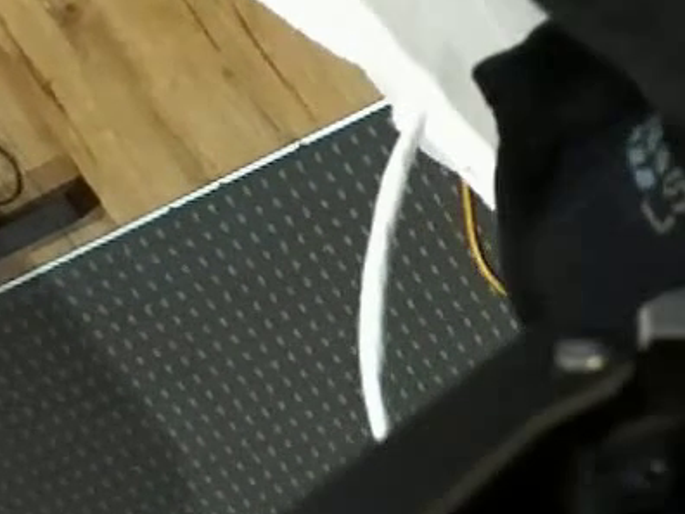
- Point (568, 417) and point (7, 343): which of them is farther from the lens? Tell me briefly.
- Between point (568, 417) and point (7, 343), the more distant from the lens is point (7, 343).
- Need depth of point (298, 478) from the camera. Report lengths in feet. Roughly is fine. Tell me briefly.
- The estimated depth of point (298, 478) from the camera is 6 feet.
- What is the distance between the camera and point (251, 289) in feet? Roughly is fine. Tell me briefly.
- The depth of point (251, 289) is 5 feet.
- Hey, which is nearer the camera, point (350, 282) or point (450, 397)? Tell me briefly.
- Comparing how far point (350, 282) and point (450, 397) are from the camera, the nearer is point (450, 397).
